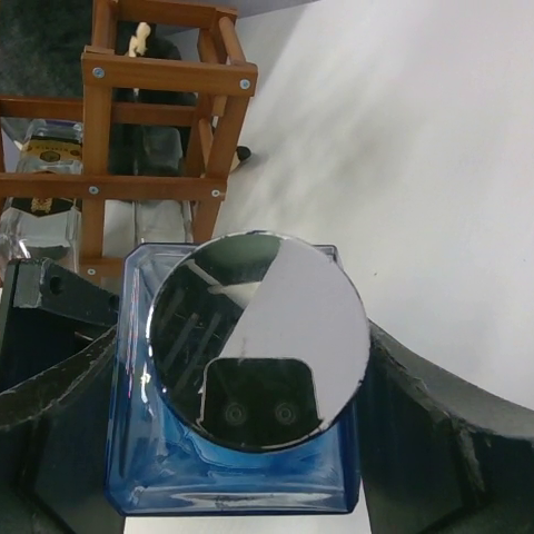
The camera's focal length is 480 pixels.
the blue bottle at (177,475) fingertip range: 5.7 centimetres
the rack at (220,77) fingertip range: 25.8 centimetres
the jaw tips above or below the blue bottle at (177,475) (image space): above
